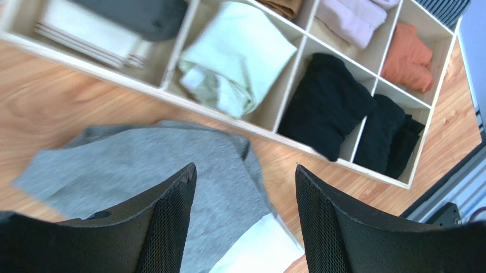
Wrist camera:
> If the robot's rightward approach in the camera view was meant to end in line with the underwear @ x=165, y=165, which error did it make, stopped short or overshot?
overshot
> If the image gets a direction arrow showing which way the underwear @ x=165, y=165 must move to reach the gripper, does it point right or left?
right
